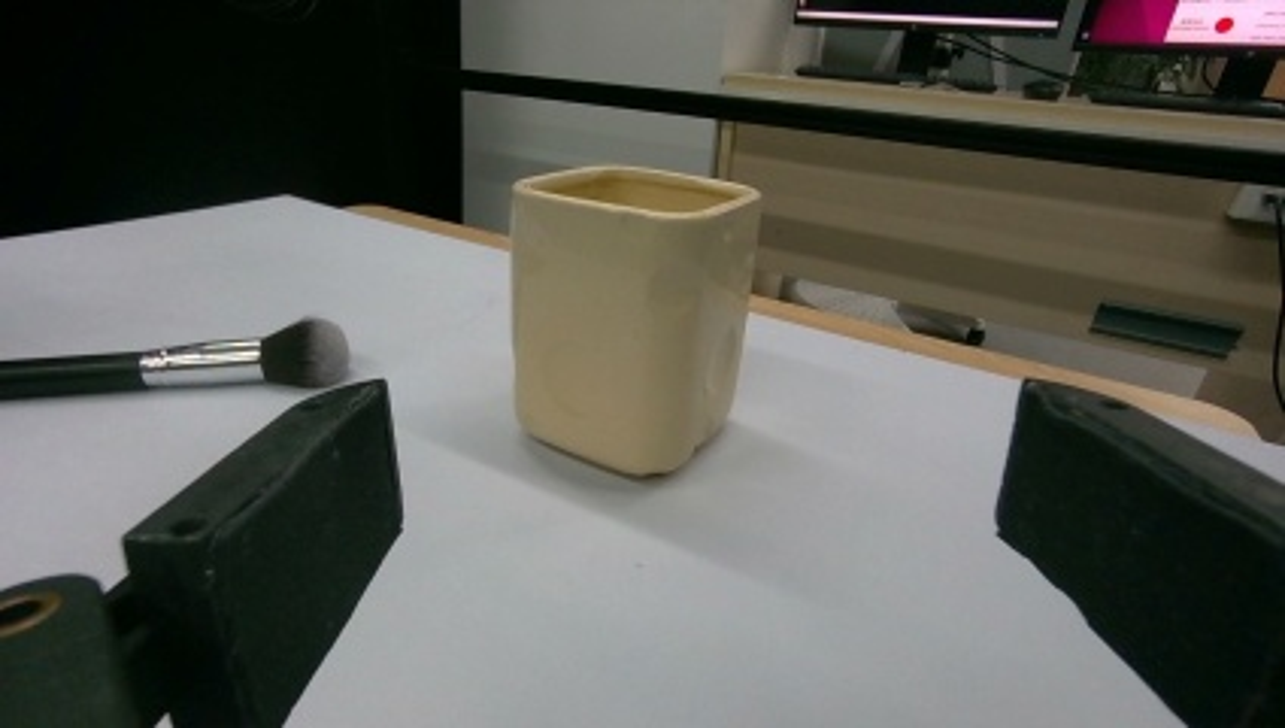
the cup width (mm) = 97
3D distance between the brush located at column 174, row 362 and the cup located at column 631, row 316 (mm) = 227
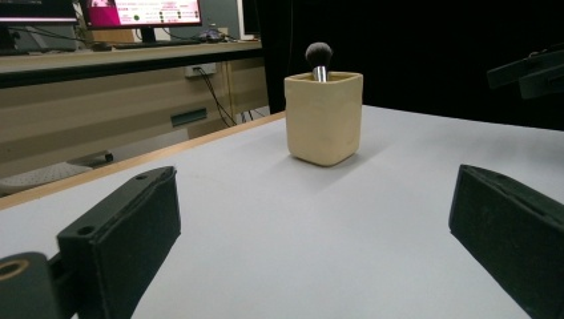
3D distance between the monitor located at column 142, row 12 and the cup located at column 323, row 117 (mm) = 1646
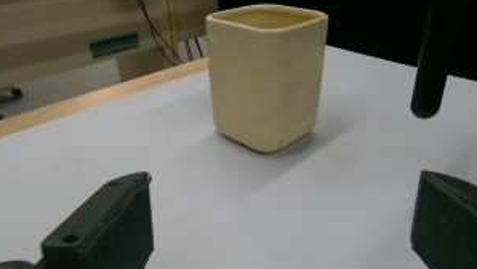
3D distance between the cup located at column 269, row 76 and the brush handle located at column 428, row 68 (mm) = 112
